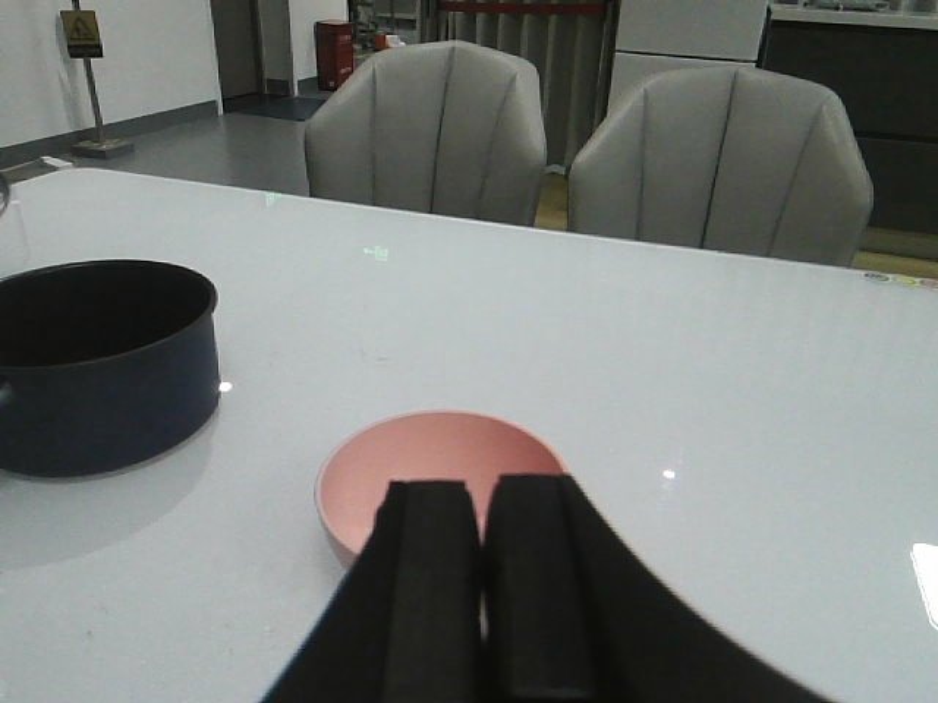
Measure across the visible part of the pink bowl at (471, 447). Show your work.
Physical size ≈ 13.7 cm
Opposite edges: (316, 506), (544, 444)
Apparent size = √((544 − 316)² + (506 − 444)²) = 236 px
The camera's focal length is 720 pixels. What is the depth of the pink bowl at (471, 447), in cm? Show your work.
Distance from the camera = focal length × physical size ÷ apparent size = 720 × 13.7 ÷ 236 = 41.8 cm
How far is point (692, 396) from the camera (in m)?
0.59
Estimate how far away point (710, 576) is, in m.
0.41
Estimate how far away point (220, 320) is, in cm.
67.5
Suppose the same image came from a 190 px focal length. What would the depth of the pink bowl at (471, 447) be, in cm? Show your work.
Distance from the camera = focal length × physical size ÷ apparent size = 190 × 13.7 ÷ 236 = 11.0 cm
